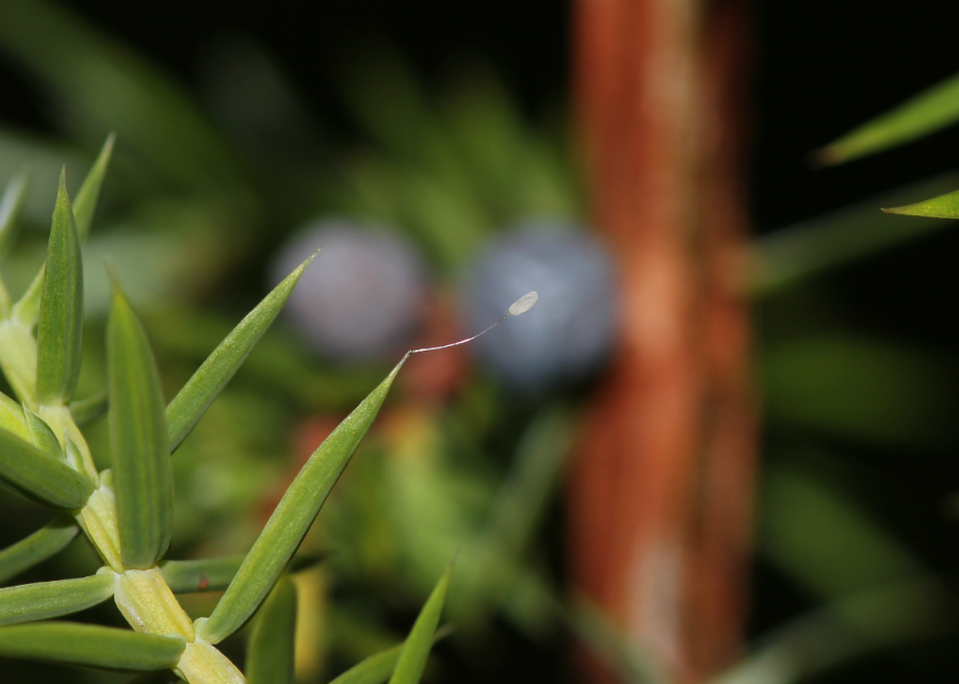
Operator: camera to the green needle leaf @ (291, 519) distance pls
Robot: The distance between the camera and the green needle leaf @ (291, 519) comes out to 43 mm.
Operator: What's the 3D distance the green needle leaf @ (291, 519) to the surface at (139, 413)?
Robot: The direct distance between the green needle leaf @ (291, 519) and the surface at (139, 413) works out to 6 mm.
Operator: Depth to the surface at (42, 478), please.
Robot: Looking through the camera, the surface at (42, 478) is about 42 mm away.
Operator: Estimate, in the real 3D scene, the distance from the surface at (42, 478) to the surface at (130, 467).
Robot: The distance of the surface at (42, 478) from the surface at (130, 467) is about 3 mm.
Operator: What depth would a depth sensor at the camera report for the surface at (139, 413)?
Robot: From where the picture was taken, the surface at (139, 413) is about 40 mm away.
